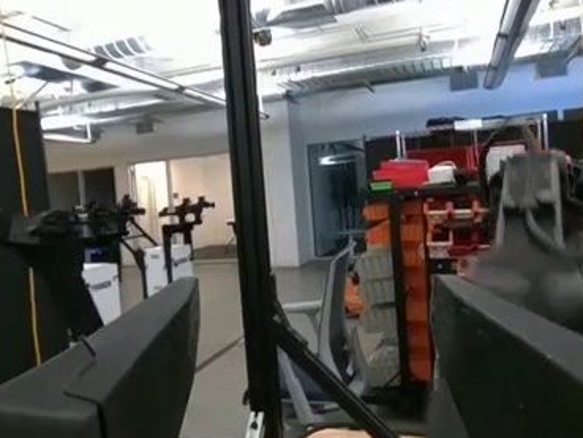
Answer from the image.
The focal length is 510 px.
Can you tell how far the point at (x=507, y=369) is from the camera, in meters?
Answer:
0.078 m
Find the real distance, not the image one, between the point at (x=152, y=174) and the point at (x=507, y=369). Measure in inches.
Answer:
193.0 in
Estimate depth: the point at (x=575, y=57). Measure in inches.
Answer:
169.5 in
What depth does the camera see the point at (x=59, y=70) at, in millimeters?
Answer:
4147 mm
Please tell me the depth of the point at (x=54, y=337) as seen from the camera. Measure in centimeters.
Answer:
249.6 cm
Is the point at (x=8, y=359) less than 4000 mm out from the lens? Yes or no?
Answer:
Yes
